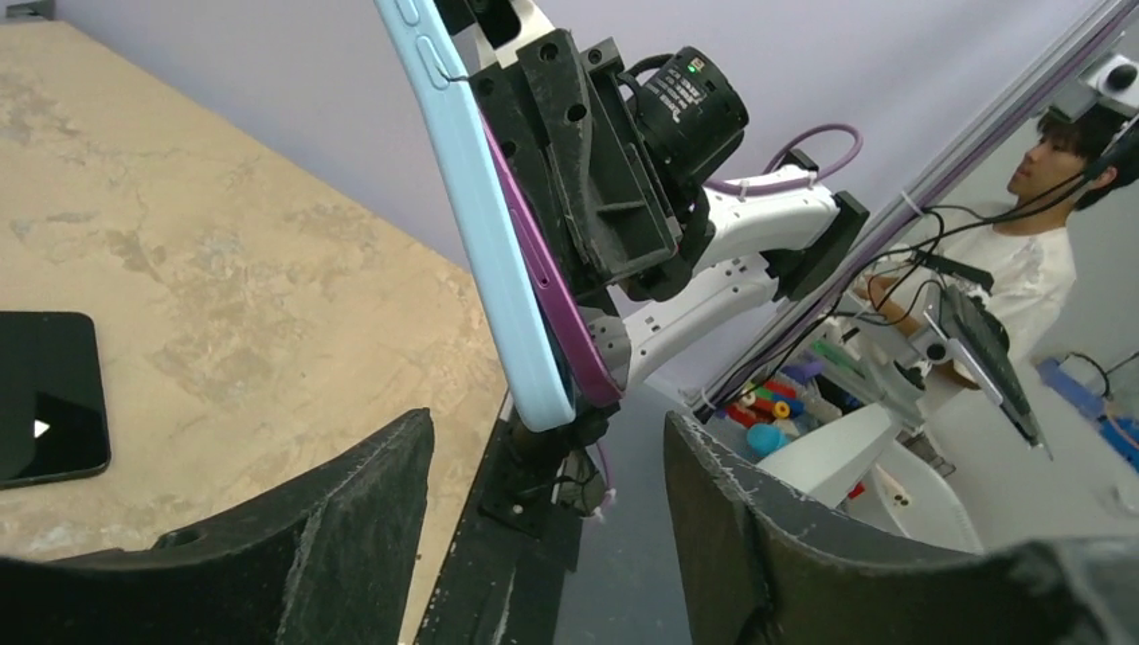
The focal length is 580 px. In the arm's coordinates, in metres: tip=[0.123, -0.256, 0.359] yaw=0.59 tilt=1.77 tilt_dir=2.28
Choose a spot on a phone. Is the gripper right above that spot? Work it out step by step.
Phone: pixel (53, 406)
Going straight down, the gripper lands at: (547, 422)
Error right in the picture ≈ -0.216 m
Error up in the picture ≈ 0.192 m
Picture right, in the arm's axes = (cos(yaw), sin(yaw)) = (cos(0.59), sin(0.59)) = (0.831, 0.556)
Picture up, in the arm's axes = (-sin(yaw), cos(yaw)) = (-0.556, 0.831)
Move = error right · picture right + error up · picture up = -0.216 · (0.831, 0.556) + 0.192 · (-0.556, 0.831) = (-0.286, 0.039) m
New position = tip + move = (0.123, -0.256) + (-0.286, 0.039) = (-0.163, -0.217) m
Length of the move = √((-0.286)² + 0.039²) = 0.289 m
Lined up (within 0.02 m)? 0.289 ≥ 0.02, so no
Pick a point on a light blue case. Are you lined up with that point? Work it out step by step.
Light blue case: pixel (421, 39)
Going straight down, the gripper lands at: (547, 422)
Error right in the picture ≈ -0.068 m
Error up in the picture ≈ 0.033 m
Picture right, in the arm's axes = (cos(yaw), sin(yaw)) = (cos(0.59), sin(0.59)) = (0.831, 0.556)
Picture up, in the arm's axes = (-sin(yaw), cos(yaw)) = (-0.556, 0.831)
Move = error right · picture right + error up · picture up = -0.068 · (0.831, 0.556) + 0.033 · (-0.556, 0.831) = (-0.075, -0.010) m
New position = tip + move = (0.123, -0.256) + (-0.075, -0.010) = (0.048, -0.266) m
Length of the move = √((-0.075)² + (-0.010)²) = 0.076 m
Lined up (within 0.02 m)? 0.076 ≥ 0.02, so no
